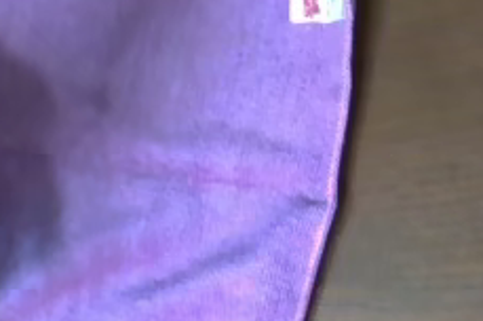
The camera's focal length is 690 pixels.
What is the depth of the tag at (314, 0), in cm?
35.8
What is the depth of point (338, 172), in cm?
32.7
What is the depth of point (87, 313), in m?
0.385
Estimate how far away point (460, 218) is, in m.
0.307
